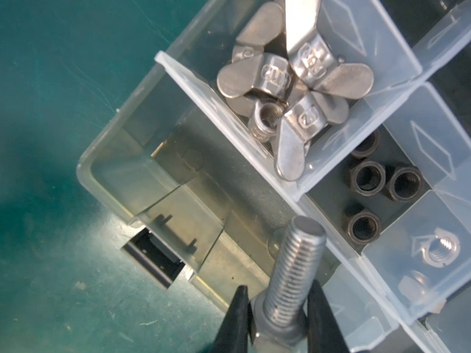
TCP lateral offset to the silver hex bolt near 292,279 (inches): right by 0.4
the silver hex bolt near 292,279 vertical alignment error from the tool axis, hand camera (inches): up by 1.0
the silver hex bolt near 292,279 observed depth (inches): 3.0
